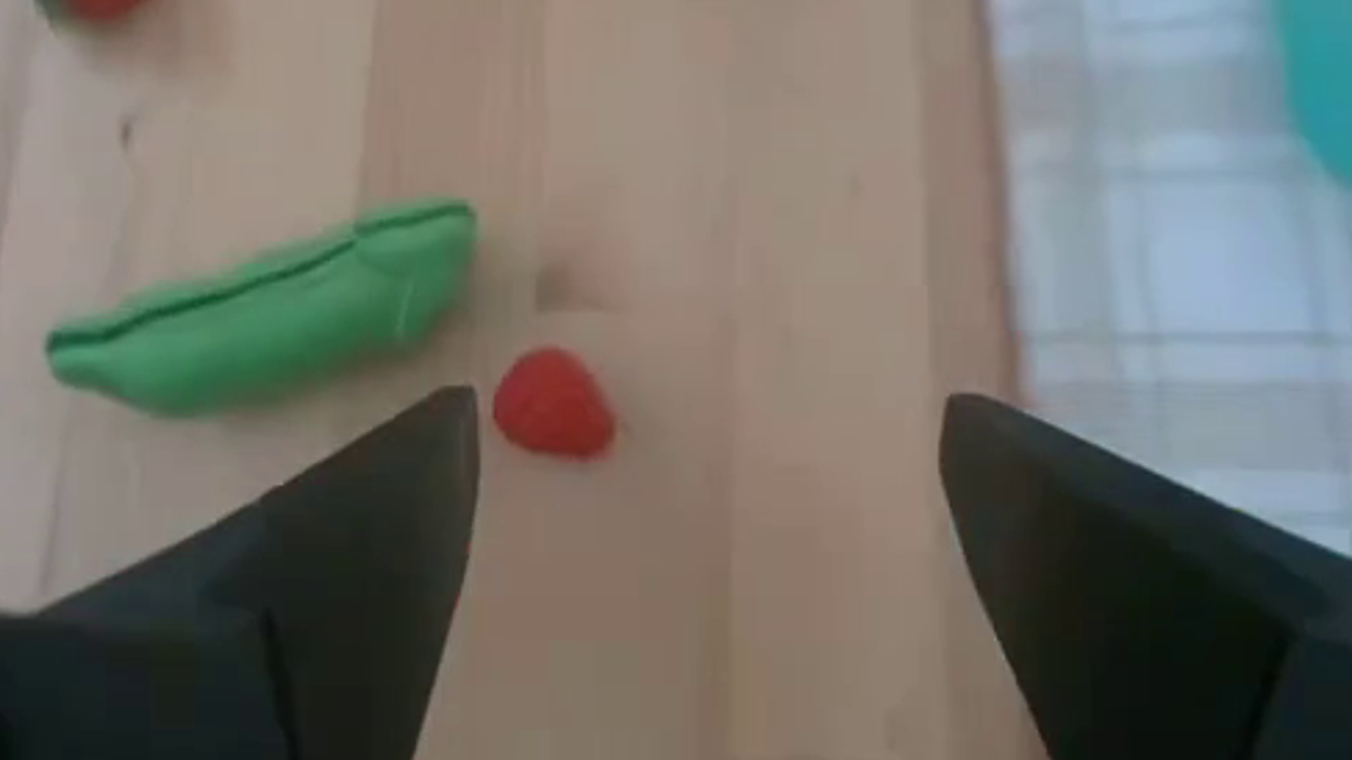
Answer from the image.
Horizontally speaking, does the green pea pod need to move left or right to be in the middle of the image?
right
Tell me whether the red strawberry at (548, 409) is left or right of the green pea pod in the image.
right
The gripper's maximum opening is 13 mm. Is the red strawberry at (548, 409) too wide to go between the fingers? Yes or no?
Yes.
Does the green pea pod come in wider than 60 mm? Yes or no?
No.
